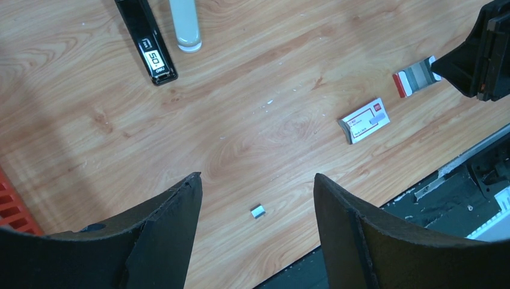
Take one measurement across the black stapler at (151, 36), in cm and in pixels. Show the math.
True span ≈ 3.0 cm
Opposite edges: (135, 44), (160, 32)
Span in pixels = √((160 − 135)² + (44 − 32)²) = 28 px
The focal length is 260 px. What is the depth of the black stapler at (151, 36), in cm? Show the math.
Depth = focal length × true span / span in pixels = 260 × 3.0 / 28 = 27.9 cm
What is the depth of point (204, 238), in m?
0.338
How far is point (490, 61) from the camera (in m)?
0.255
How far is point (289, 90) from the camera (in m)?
0.354
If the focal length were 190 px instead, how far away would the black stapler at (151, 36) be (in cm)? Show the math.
Depth = focal length × true span / span in pixels = 190 × 3.0 / 28 = 20.4 cm
